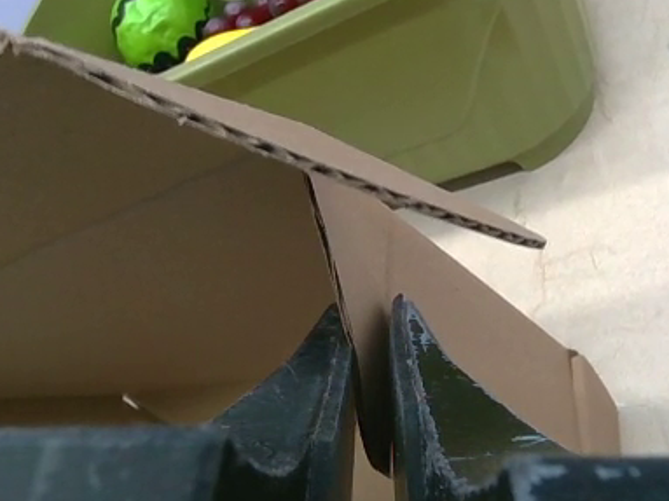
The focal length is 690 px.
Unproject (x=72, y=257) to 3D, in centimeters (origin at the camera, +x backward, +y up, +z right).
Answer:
(-18.2, -0.2, -6.8)

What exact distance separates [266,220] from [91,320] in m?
0.094

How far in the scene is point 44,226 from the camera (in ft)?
0.532

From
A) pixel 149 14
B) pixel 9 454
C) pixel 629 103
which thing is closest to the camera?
pixel 9 454

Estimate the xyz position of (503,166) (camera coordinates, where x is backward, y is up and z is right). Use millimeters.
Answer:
(-414, 51, 104)

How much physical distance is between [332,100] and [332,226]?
0.236 m

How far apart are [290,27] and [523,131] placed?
142 millimetres

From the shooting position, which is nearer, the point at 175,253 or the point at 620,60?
the point at 175,253

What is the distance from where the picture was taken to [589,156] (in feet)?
1.261

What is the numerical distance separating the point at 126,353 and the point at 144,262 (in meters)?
0.095

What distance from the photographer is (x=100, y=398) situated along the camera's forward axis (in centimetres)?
33.3

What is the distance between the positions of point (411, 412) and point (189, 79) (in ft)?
0.895

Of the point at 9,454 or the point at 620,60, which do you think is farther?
the point at 620,60

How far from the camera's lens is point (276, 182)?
5.94 inches

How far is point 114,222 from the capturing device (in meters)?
0.164

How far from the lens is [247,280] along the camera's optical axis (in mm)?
203

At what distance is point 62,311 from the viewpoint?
0.221 m

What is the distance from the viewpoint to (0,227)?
161mm

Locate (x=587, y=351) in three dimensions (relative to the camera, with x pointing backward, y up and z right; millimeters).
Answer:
(-323, -49, 122)

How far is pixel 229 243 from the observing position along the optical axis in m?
0.179

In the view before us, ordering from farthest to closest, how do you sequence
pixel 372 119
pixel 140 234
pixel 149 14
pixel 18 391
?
pixel 149 14 > pixel 372 119 > pixel 18 391 > pixel 140 234

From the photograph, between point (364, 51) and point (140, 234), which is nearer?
point (140, 234)
